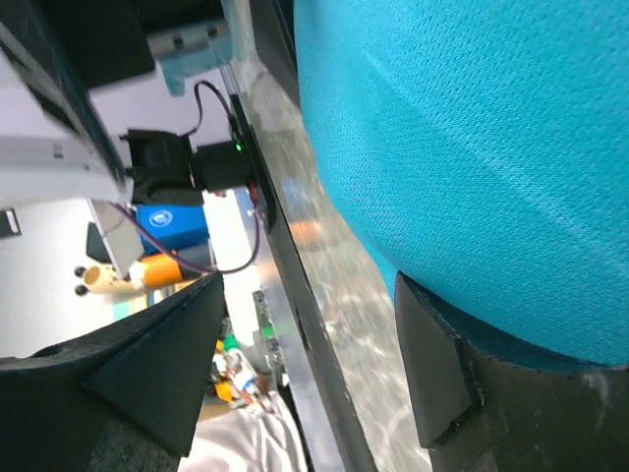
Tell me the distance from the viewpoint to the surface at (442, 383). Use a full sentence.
The distance between the lens and the surface at (442, 383) is 9.0 centimetres.
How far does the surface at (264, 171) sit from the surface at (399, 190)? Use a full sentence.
Going straight from the surface at (399, 190) to the surface at (264, 171) covers 33.6 centimetres.
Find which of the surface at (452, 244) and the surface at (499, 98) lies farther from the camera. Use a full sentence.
Measured from the camera, the farther of the surface at (452, 244) and the surface at (499, 98) is the surface at (452, 244).
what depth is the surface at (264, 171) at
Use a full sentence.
In this image, the depth of the surface at (264, 171) is roughly 44.6 centimetres.
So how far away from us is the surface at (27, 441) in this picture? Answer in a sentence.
The distance between the camera and the surface at (27, 441) comes out to 5.6 centimetres.
